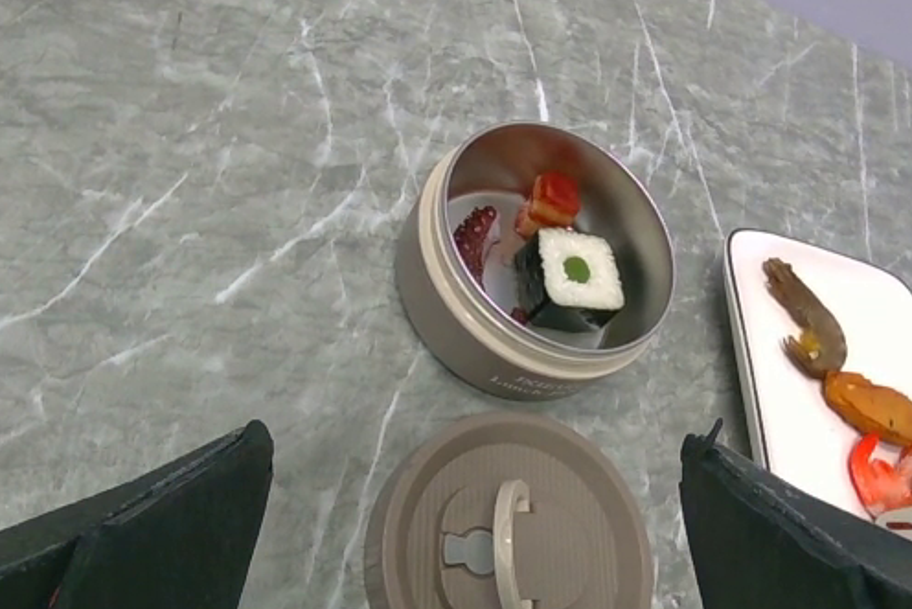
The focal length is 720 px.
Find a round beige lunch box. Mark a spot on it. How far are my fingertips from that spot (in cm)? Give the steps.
Where the fingertips would meet: at (472, 447), depth ~ 14.9 cm
Round beige lunch box: at (517, 361), depth ~ 27.6 cm
Ahead = object depth - fingertip depth = 27.6 - 14.9 = 12.7 cm
Right of the fingertips ~ 1.2 cm
Down from the fingertips ~ -1.8 cm
Straight-line distance = sqrt(ahead**2 + right**2 + down**2) = sqrt(12.7**2 + 1.2**2 + (-1.8)**2) = 12.9 cm
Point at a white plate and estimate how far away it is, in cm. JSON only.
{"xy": [800, 440], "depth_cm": 37.6}
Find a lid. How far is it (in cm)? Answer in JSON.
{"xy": [510, 551], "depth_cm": 24.9}
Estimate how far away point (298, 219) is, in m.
0.306
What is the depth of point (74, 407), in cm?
24.1
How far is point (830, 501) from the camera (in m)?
0.369
